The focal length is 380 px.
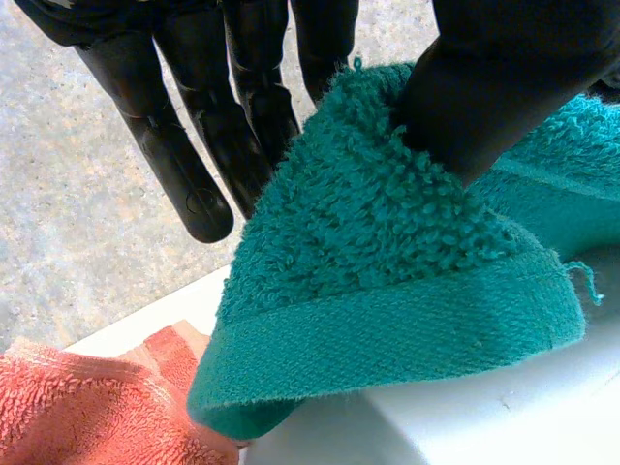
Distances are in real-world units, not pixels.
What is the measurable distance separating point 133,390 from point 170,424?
23 mm

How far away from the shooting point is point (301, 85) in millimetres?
658

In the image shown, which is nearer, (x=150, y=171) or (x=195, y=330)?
(x=195, y=330)

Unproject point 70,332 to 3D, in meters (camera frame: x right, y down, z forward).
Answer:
(-0.371, 0.150, 0.581)

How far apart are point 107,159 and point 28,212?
0.13 metres

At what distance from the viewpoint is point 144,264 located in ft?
1.99

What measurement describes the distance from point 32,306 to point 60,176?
0.648 ft

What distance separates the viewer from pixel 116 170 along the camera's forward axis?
575 millimetres

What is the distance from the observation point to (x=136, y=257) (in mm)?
601

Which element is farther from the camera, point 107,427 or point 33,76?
point 33,76

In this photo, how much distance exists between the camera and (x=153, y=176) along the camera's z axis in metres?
0.59

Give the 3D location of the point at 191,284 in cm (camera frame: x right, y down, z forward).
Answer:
(-19.9, 8.1, 63.1)

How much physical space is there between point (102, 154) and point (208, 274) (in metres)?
0.25

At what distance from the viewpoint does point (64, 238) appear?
0.56m

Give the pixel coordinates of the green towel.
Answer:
(387, 290)

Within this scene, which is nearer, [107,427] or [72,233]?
[107,427]

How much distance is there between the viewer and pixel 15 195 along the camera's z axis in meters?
0.53

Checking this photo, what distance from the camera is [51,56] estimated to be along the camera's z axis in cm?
52.7
